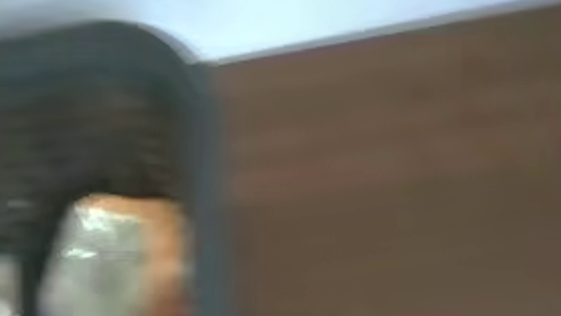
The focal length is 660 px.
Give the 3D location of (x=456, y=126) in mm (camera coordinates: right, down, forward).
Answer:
(143, -27, 599)

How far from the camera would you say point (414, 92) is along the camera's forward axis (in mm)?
616

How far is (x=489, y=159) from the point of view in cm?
58.4

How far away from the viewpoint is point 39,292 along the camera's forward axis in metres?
0.541

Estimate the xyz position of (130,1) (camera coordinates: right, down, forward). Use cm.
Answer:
(-12.8, -13.5, 55.0)

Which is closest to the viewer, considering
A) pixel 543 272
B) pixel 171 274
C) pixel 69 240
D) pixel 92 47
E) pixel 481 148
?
pixel 92 47

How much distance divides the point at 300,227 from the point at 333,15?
191 mm

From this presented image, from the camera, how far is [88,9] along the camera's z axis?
1.807ft

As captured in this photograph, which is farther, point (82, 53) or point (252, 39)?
point (252, 39)

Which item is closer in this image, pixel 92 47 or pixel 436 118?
pixel 92 47

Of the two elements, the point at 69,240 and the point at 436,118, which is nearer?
the point at 69,240

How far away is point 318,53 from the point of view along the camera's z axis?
643 millimetres

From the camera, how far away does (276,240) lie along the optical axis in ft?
1.876

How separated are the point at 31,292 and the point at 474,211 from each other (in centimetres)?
37.1

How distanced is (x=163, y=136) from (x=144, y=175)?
72mm

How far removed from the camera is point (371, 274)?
553 millimetres

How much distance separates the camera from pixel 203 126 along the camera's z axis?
0.303 m

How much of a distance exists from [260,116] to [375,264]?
0.548 feet

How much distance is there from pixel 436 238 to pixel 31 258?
33.8cm

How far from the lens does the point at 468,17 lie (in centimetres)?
64.0

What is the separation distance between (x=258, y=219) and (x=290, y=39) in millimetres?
176

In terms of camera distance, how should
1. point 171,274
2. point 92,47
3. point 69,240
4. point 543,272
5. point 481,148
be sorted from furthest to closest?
point 481,148, point 543,272, point 69,240, point 171,274, point 92,47

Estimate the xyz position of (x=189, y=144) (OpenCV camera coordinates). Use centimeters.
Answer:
(-4.2, -0.6, 30.2)
